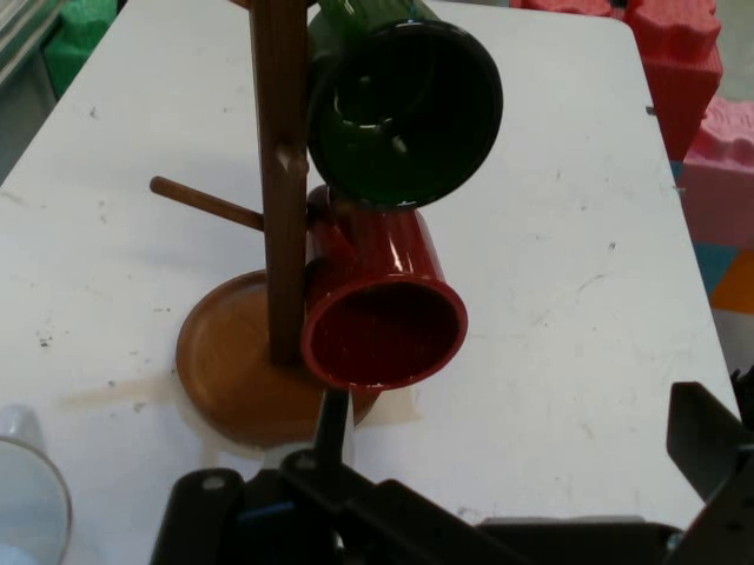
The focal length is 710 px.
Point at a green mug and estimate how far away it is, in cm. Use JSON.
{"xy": [404, 117], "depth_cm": 39.9}
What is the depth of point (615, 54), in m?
0.822
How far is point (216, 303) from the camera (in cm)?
51.1
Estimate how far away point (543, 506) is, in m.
0.445
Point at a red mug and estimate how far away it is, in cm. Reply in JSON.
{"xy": [385, 324], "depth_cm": 48.4}
